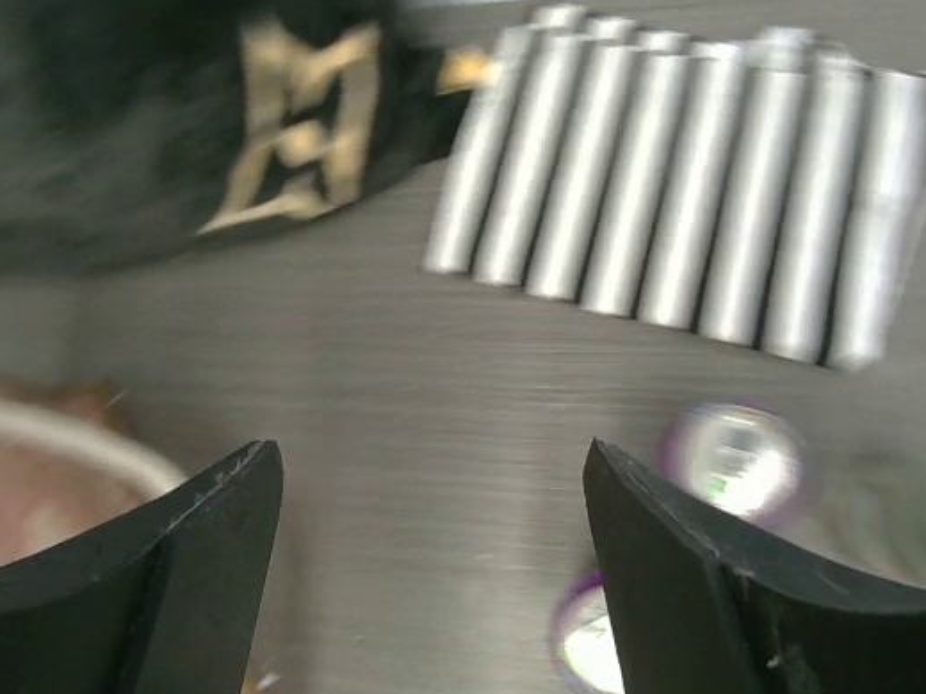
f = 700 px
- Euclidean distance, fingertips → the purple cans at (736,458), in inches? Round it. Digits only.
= 9
